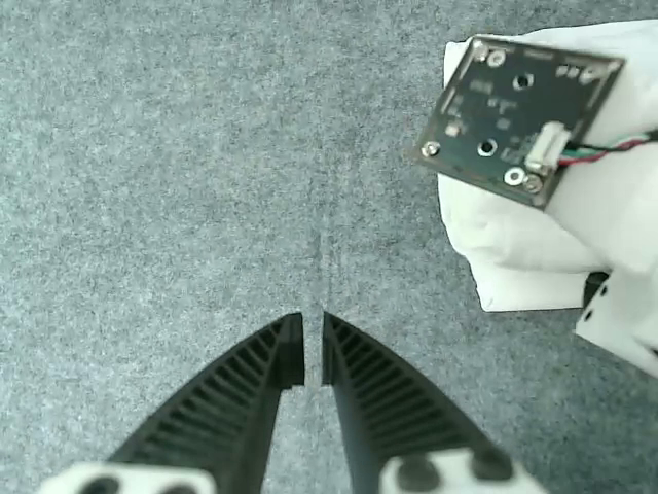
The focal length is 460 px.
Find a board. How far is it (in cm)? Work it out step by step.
Location: (518, 103)
Edge pixels: (516, 200), (571, 51)
Size in pixels = √((571 - 516)² + (200 - 51)²) = 159 px
Real size ≈ 4.4 cm
Depth = focal length × real size / size in pixels = 460 × 4.4 / 159 = 12.7 cm
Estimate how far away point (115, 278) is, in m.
0.294
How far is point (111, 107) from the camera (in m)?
0.297
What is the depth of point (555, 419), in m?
0.244
